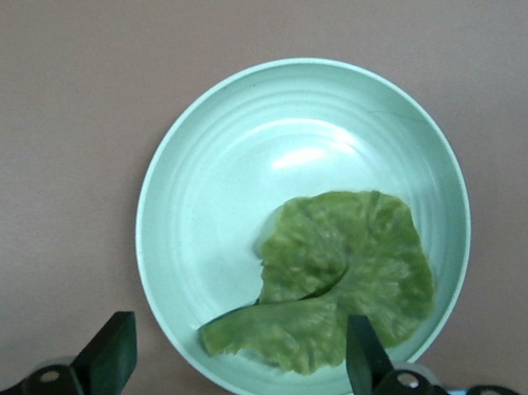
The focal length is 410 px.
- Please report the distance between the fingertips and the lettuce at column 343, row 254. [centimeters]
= 10.5
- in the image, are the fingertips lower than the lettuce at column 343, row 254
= yes
